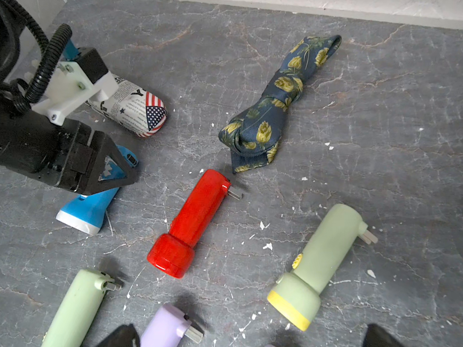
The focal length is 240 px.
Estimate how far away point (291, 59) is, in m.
0.309
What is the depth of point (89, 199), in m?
0.295
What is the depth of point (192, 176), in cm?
31.9
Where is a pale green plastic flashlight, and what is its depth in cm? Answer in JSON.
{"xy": [294, 295], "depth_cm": 21.3}
